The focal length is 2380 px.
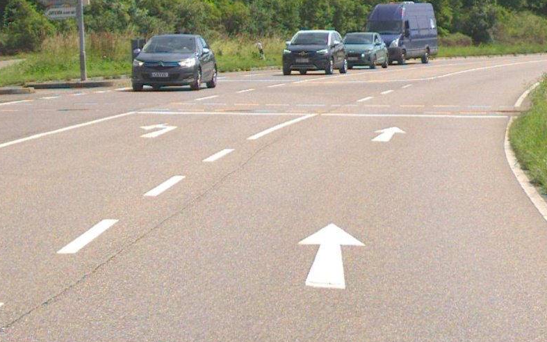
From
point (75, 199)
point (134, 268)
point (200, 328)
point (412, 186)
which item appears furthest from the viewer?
point (412, 186)

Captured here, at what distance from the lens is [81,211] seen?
2011cm

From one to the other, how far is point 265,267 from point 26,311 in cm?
292

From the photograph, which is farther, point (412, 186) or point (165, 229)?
point (412, 186)

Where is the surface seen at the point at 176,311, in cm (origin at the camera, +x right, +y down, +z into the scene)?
(-54, 77, 1324)

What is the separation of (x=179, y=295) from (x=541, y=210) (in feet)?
24.7

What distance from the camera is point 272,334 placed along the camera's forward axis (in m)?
12.3

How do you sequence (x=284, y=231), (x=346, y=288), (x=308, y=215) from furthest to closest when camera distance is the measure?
(x=308, y=215), (x=284, y=231), (x=346, y=288)

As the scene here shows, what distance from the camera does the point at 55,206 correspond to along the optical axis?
20982 mm

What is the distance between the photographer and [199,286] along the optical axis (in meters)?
14.6

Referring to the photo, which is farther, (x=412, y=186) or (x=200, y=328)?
(x=412, y=186)

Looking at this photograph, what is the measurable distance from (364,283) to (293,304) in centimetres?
122

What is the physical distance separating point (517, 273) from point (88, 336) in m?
4.32

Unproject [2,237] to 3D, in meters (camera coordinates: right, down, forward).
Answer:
(-2.01, 0.49, 17.72)

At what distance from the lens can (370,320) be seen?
511 inches

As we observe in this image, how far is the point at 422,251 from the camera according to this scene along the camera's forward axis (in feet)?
56.2

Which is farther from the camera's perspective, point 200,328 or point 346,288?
point 346,288

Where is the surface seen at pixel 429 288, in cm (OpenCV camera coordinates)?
(96, 72, 1470)

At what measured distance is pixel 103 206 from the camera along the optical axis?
21039 millimetres

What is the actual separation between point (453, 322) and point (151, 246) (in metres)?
4.65

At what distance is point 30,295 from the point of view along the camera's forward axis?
547 inches

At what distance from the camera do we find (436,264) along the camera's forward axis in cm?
1618

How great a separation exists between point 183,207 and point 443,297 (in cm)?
707
